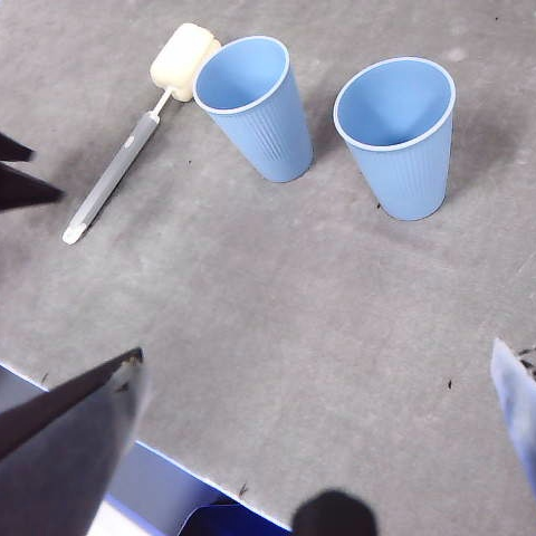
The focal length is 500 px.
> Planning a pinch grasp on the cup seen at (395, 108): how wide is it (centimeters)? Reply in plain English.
In reality, the cup seen at (395, 108) is 8 centimeters wide.
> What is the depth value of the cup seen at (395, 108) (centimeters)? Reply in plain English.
The range from the camera to the cup seen at (395, 108) is 39 centimeters.
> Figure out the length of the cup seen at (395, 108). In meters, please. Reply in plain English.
The longest visible dimension of the cup seen at (395, 108) is 0.11 meters.
